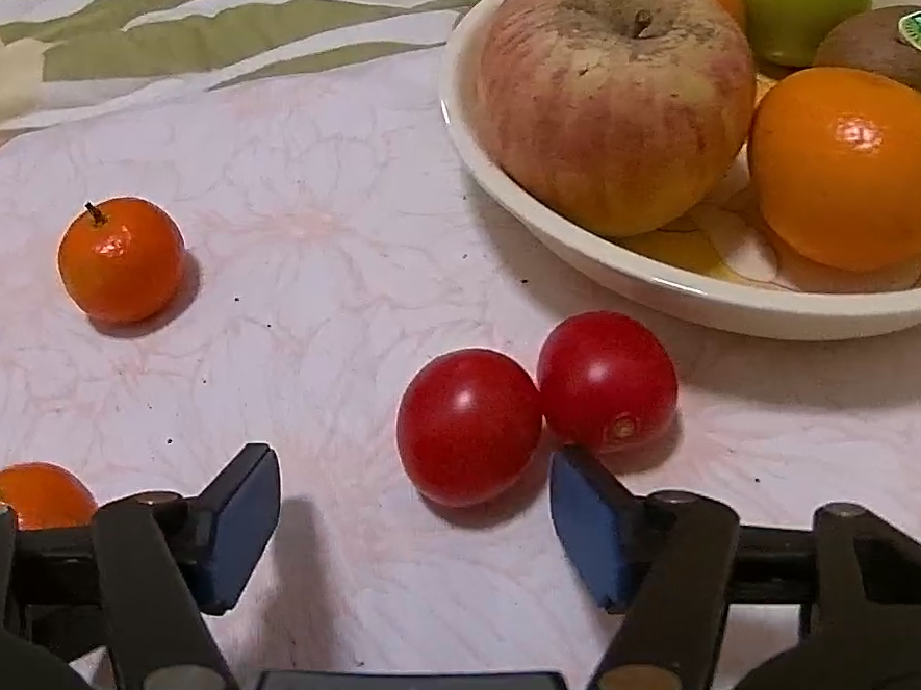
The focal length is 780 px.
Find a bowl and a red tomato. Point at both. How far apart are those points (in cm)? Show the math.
Bowl: pixel (799, 306), depth ≈ 14.4 cm
Red tomato: pixel (469, 418), depth ≈ 15.4 cm
Offset in the image plane ≈ 7.1 cm
Depth offset = 15.4 − 14.4 = 1.0 cm
Straight-line distance = √(offset in the image plane² + depth offset²) = √(7.1² + 1.0²) = 7.2 cm
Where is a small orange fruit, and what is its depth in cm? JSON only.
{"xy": [856, 164], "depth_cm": 15.9}
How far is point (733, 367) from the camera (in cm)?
17.7
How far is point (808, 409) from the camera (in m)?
0.165
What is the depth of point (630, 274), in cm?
15.9
